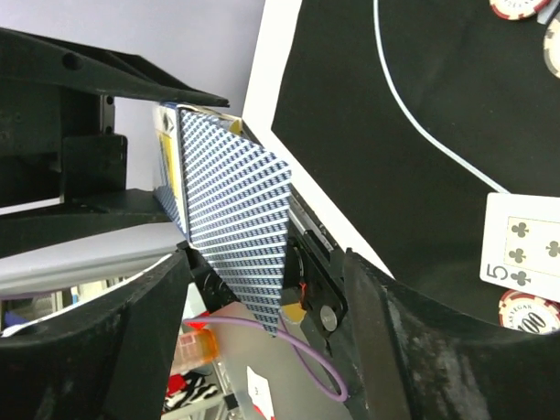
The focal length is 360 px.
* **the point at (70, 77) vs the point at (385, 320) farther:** The point at (70, 77).
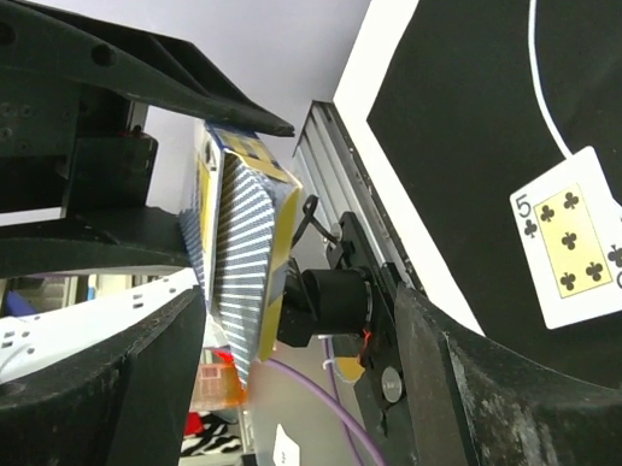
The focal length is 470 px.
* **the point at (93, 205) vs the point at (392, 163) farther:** The point at (392, 163).
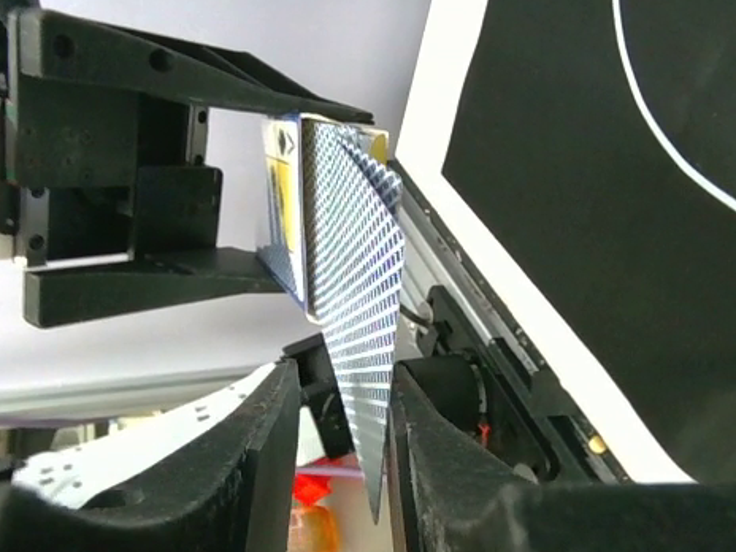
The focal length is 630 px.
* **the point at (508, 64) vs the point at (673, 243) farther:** The point at (508, 64).
